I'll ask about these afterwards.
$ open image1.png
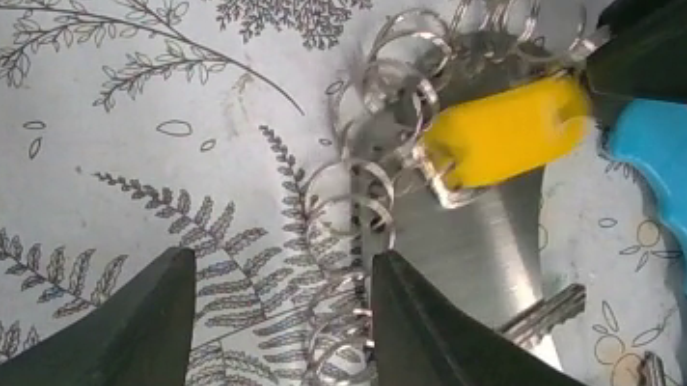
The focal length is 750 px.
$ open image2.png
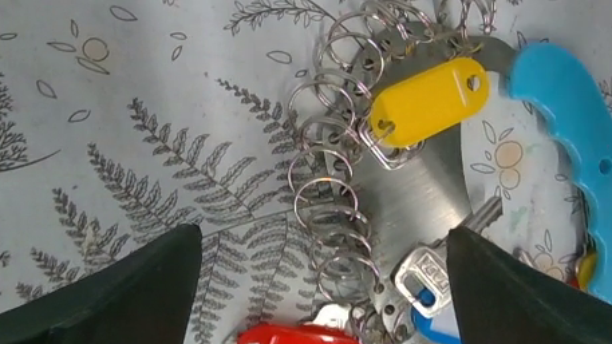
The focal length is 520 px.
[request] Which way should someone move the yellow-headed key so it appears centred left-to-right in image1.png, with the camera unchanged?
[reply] Left.
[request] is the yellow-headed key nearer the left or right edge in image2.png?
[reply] Right.
